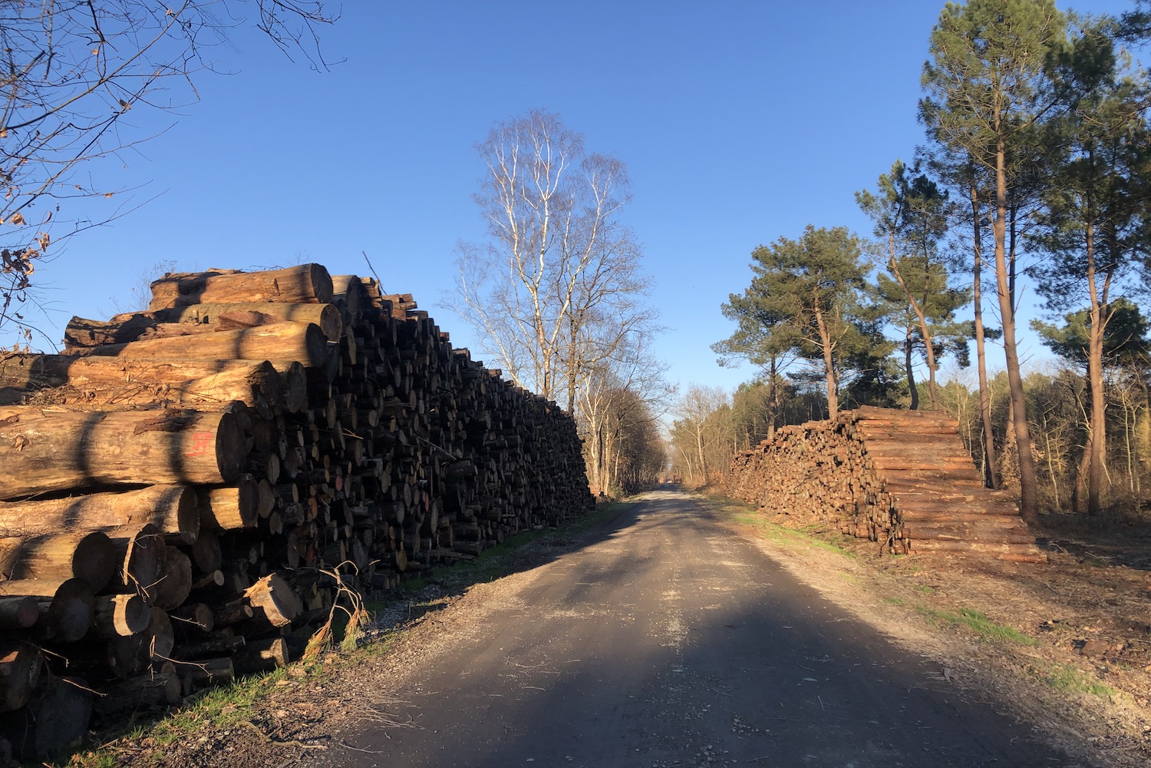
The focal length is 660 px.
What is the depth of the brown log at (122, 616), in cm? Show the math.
Edge pixels: (94, 616), (150, 616)
Actual size ≈ 32.6 cm
Apparent size = 150 - 94 = 56 px
Distance = focal length × actual size / apparent size = 660 × 32.6 / 56 = 384.2 cm
